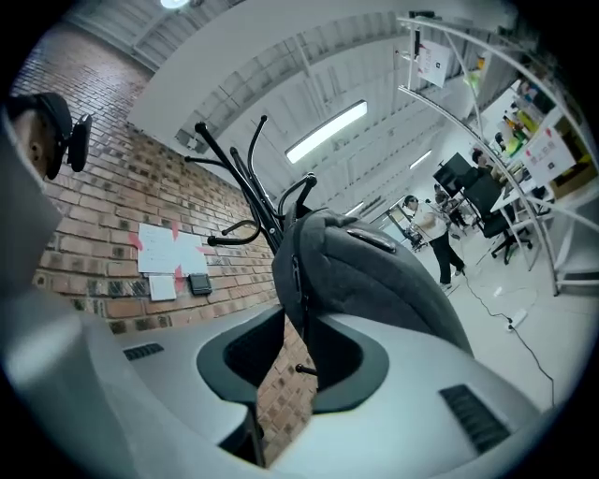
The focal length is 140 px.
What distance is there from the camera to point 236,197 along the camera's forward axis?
131.0cm

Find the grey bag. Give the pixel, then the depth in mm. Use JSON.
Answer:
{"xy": [374, 272], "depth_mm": 114}

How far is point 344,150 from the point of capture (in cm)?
240.3

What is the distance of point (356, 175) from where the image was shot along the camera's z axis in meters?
3.294

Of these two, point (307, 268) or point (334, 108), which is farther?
point (334, 108)

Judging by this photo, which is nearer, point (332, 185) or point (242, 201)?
point (242, 201)

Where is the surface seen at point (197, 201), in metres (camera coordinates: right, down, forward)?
(-0.641, -0.229, 0.795)

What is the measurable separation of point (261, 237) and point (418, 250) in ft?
20.188

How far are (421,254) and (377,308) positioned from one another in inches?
249.78

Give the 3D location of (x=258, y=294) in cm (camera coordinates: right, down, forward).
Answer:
(-22.7, 34.1, 79.3)

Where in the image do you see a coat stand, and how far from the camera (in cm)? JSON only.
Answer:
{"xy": [246, 172], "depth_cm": 38.3}

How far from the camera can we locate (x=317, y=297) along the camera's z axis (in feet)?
0.372

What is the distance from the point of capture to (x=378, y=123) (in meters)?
2.072

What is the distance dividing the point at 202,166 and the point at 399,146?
4.484 m

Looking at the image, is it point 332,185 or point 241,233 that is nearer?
point 241,233

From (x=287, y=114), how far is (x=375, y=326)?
2065 mm

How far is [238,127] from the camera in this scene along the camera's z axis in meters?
1.277

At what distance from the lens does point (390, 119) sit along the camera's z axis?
206.1cm

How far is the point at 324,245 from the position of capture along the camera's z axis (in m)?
0.124
